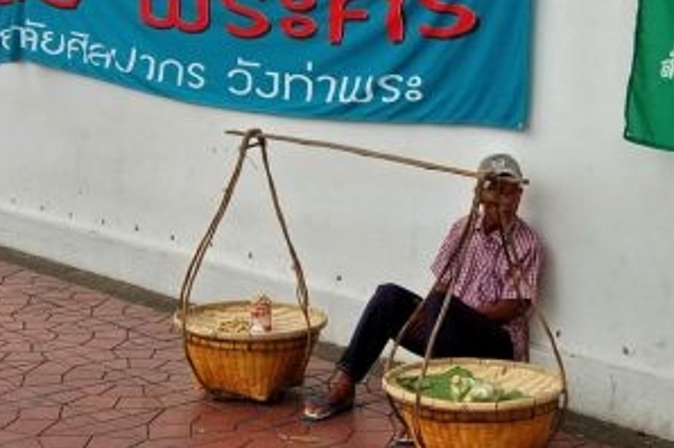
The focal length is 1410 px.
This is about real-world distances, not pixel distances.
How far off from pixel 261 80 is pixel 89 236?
70.5 inches

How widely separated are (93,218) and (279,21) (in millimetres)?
2028

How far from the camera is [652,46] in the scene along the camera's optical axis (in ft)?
17.3

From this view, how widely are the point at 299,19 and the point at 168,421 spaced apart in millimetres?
2144

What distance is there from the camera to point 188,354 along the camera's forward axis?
5912mm

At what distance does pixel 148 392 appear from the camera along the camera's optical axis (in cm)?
611

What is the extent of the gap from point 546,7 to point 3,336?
123 inches

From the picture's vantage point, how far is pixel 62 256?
8.52 metres

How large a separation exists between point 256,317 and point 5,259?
3217 mm

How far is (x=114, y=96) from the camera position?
8.08 metres

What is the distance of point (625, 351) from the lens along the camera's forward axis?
553 centimetres

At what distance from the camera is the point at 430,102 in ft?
20.2

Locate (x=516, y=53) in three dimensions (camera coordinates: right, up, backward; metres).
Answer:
(0.74, 0.71, -5.78)

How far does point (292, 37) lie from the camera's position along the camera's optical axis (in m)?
6.86

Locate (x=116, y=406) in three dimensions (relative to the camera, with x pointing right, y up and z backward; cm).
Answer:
(-91, -75, -592)

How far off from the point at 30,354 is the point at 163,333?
26.9 inches

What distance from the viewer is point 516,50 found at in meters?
5.78

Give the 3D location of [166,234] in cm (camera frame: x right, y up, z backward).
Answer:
(-93, -6, -778)
